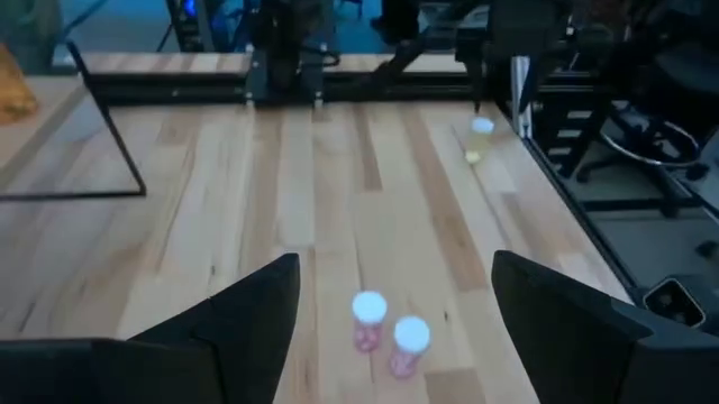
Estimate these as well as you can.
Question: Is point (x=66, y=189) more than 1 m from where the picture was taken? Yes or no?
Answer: No.

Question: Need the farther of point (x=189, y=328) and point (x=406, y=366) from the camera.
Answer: Point (x=406, y=366).

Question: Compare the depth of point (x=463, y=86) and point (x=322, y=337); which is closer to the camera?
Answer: Point (x=322, y=337).

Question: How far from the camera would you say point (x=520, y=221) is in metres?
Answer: ~0.436 m.

